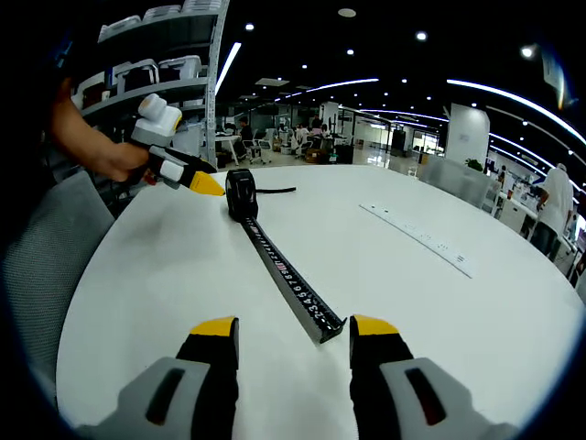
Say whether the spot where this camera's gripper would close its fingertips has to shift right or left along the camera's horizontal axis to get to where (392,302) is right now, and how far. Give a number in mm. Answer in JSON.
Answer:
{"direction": "right", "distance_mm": 103}

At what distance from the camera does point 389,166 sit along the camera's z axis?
4.69 metres

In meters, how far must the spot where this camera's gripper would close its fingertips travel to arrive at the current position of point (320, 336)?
0.04

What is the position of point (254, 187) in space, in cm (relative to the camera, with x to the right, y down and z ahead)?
(-7.3, -6.7, 32.6)

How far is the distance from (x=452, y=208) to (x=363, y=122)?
6060 mm

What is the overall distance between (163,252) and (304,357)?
0.24 meters

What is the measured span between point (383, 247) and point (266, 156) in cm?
520.0

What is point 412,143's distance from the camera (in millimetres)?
5024

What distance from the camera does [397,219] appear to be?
1.250 feet

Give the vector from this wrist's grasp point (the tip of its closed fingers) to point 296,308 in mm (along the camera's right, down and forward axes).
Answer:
(-4, 17, 50)

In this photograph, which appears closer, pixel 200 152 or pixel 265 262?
pixel 265 262

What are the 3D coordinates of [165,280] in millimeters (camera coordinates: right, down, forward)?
(-162, 66, 193)

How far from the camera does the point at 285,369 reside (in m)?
0.12

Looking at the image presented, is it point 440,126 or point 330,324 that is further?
point 440,126

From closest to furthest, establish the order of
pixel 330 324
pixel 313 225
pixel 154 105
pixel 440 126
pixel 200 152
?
pixel 330 324 < pixel 154 105 < pixel 313 225 < pixel 200 152 < pixel 440 126

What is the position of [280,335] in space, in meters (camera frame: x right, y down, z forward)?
(-0.014, 0.097, 0.154)

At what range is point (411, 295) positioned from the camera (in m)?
0.19

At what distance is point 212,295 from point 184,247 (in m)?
0.11

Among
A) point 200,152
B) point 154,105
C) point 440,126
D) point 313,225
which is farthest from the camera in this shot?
point 440,126

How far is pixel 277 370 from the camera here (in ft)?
0.40

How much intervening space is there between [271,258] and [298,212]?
0.17 m

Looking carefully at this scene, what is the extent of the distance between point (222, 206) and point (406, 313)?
0.38 metres

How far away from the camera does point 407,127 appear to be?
498.2cm

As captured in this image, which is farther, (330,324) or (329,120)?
(329,120)

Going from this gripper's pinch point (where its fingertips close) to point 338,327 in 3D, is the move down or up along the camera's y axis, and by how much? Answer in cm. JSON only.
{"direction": "down", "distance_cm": 2.4}

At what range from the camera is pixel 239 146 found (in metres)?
4.48

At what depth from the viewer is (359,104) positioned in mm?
5374
